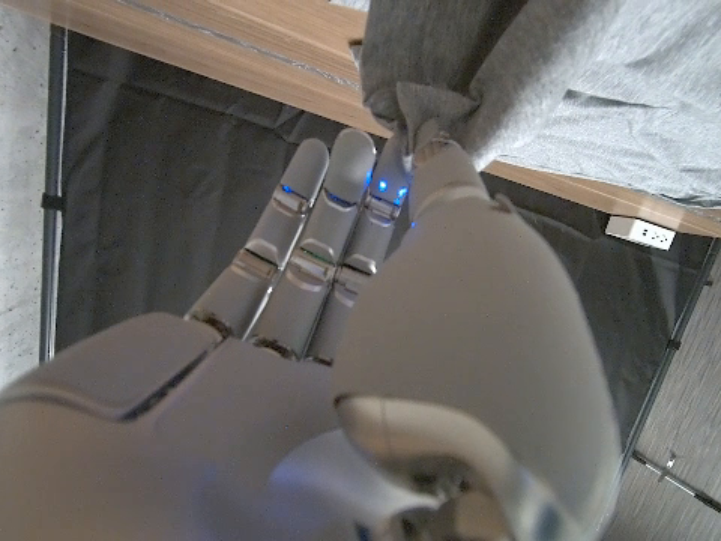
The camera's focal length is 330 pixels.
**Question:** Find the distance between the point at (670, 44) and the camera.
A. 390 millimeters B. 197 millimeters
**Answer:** B. 197 millimeters

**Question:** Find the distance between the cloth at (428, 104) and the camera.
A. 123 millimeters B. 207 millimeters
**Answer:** A. 123 millimeters

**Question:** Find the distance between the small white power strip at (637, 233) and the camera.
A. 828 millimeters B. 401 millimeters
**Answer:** A. 828 millimeters

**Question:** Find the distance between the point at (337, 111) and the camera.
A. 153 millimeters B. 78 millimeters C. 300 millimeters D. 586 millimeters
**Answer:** D. 586 millimeters

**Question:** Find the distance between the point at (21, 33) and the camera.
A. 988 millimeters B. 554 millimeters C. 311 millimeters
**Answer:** B. 554 millimeters

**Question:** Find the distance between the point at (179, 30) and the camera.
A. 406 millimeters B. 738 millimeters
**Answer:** A. 406 millimeters

